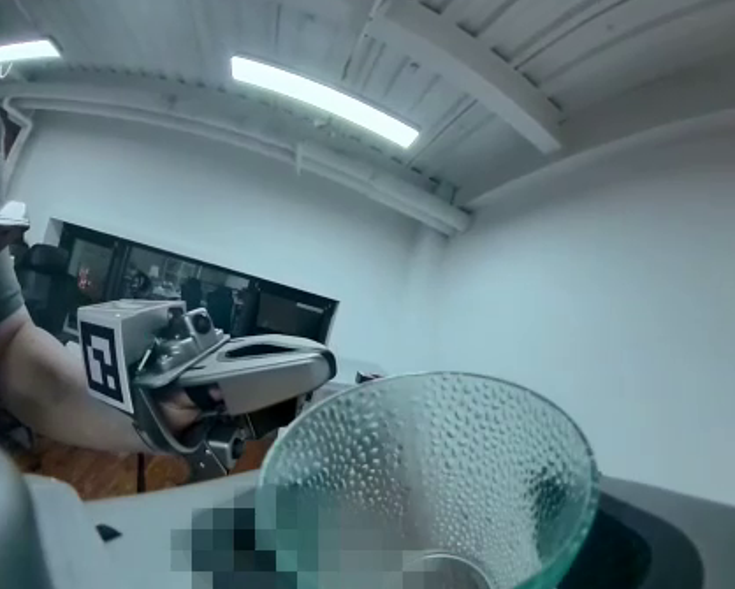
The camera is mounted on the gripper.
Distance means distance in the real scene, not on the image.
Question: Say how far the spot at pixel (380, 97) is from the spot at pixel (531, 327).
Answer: 6.4 feet

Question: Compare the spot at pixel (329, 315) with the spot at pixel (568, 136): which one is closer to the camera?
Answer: the spot at pixel (568, 136)

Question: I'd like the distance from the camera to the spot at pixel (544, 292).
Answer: 4.1 feet

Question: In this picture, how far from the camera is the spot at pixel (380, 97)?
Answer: 6.1 feet

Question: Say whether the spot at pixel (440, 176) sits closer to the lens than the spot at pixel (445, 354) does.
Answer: nope

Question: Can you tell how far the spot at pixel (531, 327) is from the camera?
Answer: 4.2 feet

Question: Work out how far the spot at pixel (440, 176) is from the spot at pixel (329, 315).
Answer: 5.9 feet

